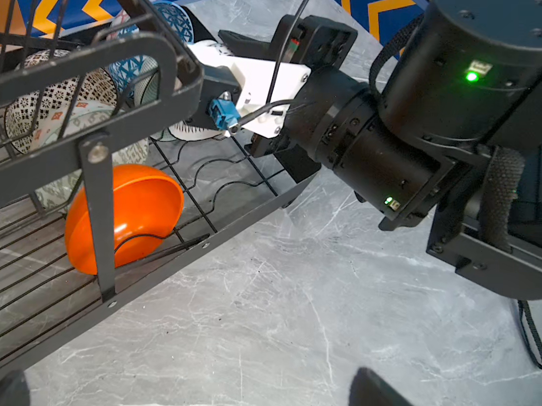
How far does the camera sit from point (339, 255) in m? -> Roughly 0.424 m from the viewpoint.
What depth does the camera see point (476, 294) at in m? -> Roughly 0.472 m.
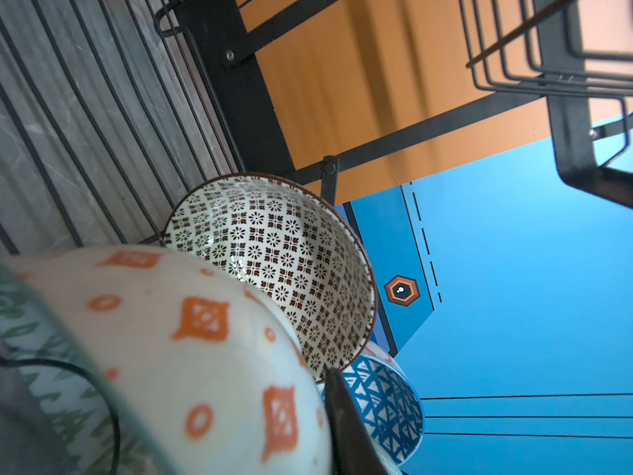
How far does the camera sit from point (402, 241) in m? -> Roughly 0.350 m from the viewpoint.
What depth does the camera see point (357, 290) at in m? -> Roughly 0.145 m.
